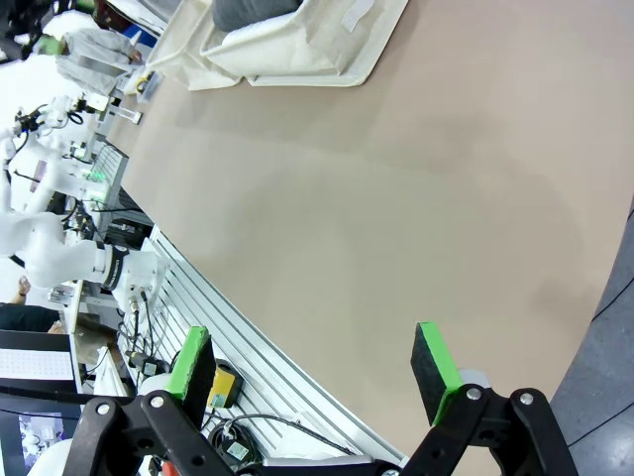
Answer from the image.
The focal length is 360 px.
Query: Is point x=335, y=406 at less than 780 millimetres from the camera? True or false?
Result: true
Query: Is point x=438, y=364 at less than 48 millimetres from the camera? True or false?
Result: false
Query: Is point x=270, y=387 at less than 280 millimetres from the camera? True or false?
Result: false
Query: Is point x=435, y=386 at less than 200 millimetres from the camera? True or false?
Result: true
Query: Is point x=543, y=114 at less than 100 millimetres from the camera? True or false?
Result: false
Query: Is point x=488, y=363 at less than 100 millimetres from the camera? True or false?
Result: false
